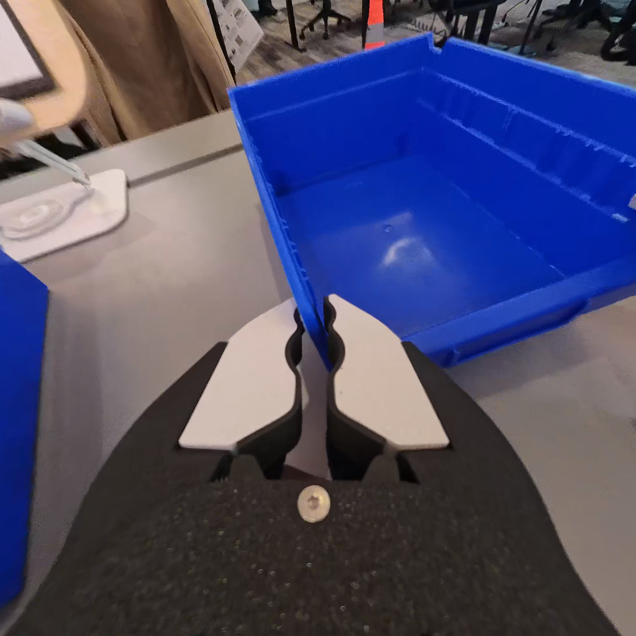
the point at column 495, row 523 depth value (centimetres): 5.0
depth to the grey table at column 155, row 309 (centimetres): 24.9
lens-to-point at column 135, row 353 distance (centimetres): 22.4
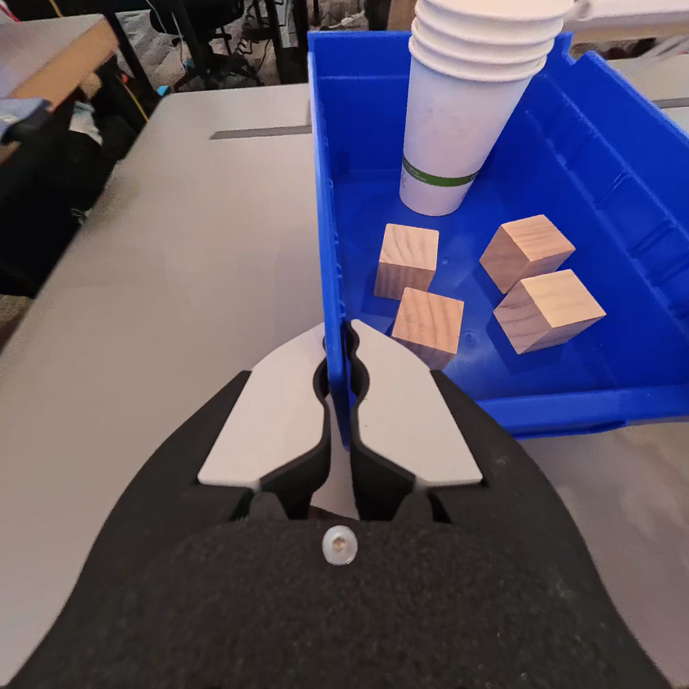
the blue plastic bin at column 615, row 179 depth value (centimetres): 19.4
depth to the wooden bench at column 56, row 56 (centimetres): 37.1
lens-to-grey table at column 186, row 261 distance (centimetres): 31.6
